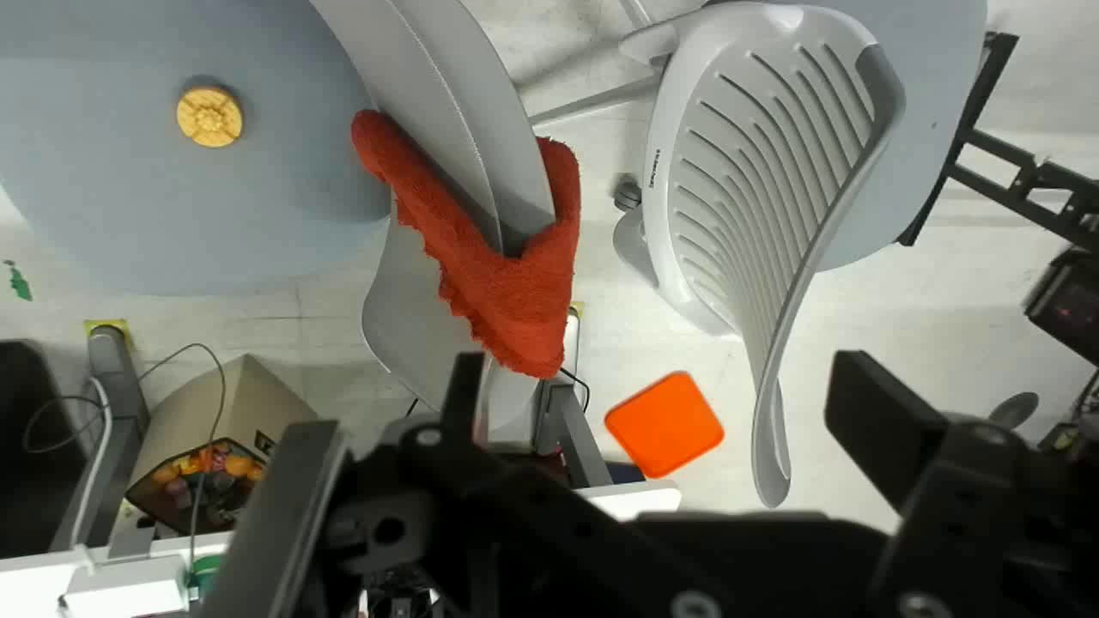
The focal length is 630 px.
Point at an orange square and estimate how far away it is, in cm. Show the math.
Pixel: (662, 423)
Opposite edges: (626, 450), (706, 401)
Apparent span = √((706 − 626)² + (450 − 401)²) = 94 px
Actual span ≈ 29.5 cm
Depth = focal length × actual span ÷ apparent span = 630 × 29.5 ÷ 94 = 197.7 cm
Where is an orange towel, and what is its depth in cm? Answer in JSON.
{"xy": [509, 293], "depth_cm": 50.4}
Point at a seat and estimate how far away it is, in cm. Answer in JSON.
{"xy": [780, 95], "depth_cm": 66.2}
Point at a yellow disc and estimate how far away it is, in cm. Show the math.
Pixel: (208, 112)
Opposite edges: (209, 87), (209, 147)
Apparent span = 147 − 87 = 60 px
Actual span ≈ 7.1 cm
Depth = focal length × actual span ÷ apparent span = 630 × 7.1 ÷ 60 = 74.5 cm
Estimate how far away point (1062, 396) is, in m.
2.507
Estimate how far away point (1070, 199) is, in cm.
138.5
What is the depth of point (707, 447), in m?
2.086
